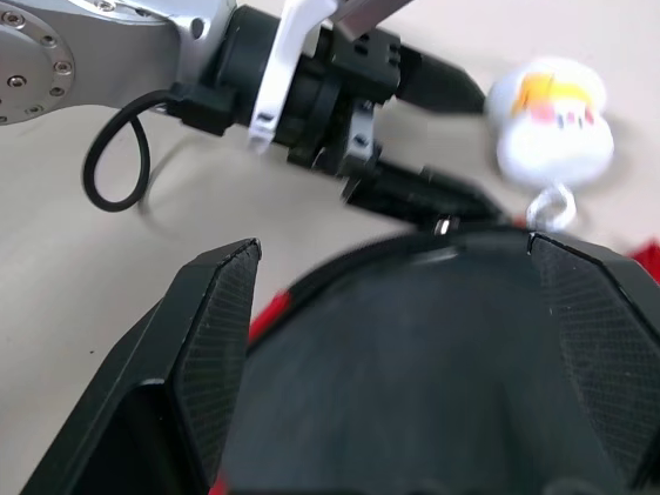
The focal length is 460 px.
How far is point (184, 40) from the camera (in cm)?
17.3
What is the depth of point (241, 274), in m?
0.092
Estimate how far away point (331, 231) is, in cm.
21.3
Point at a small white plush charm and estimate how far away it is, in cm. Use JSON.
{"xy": [554, 148], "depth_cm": 21.2}
